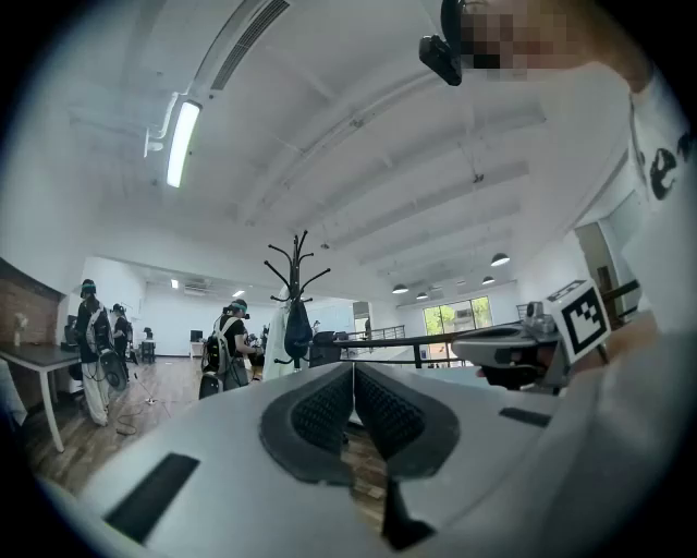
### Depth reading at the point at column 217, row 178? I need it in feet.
6 ft

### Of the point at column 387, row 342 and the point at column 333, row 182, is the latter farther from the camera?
Yes

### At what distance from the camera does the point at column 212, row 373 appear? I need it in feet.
4 ft

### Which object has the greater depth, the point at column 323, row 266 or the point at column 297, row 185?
The point at column 323, row 266

